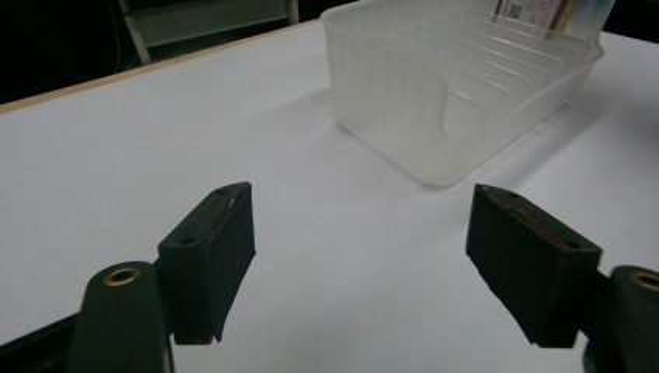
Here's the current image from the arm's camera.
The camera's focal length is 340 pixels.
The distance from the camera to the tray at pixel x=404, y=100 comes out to 218 millimetres.
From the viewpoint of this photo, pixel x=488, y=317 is 182 millimetres away.
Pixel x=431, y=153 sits 226 millimetres from the camera.
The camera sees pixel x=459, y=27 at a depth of 323 millimetres.
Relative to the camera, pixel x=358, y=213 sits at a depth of 236 millimetres.
